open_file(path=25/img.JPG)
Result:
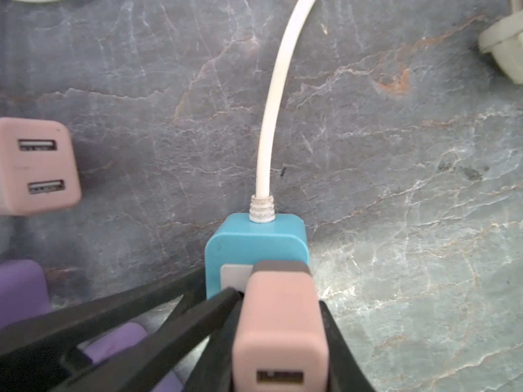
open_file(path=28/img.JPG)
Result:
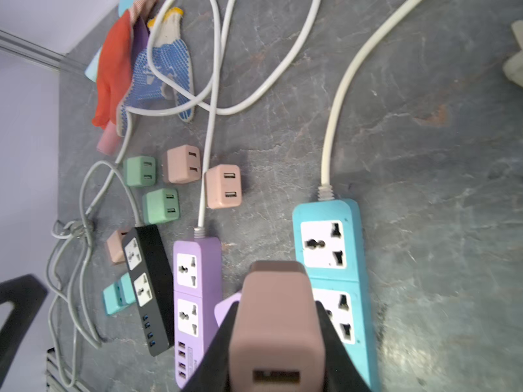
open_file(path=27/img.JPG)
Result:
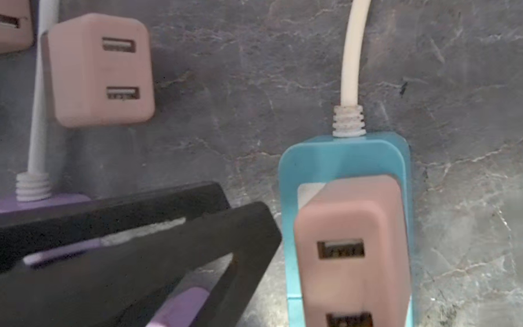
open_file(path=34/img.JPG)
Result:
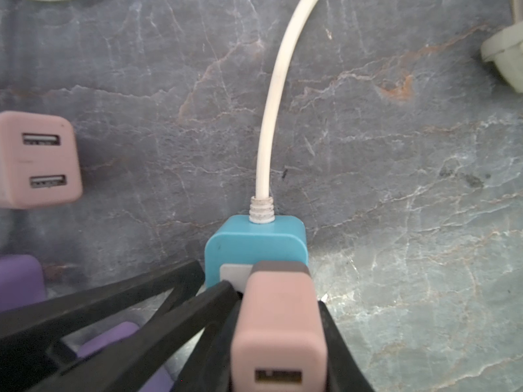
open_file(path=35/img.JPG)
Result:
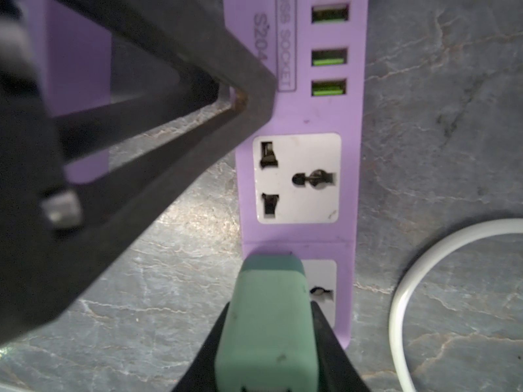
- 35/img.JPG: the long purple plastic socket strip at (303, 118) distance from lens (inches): 3
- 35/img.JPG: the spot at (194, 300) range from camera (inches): 6
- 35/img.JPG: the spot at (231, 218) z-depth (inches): 5
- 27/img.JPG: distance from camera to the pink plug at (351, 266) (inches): 4
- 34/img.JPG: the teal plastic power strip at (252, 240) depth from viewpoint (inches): 4
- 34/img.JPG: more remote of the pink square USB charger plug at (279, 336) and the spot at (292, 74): spot at (292, 74)
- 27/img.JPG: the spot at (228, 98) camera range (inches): 8
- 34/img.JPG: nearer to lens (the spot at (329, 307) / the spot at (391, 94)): spot at (391, 94)
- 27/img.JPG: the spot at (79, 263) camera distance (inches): 4
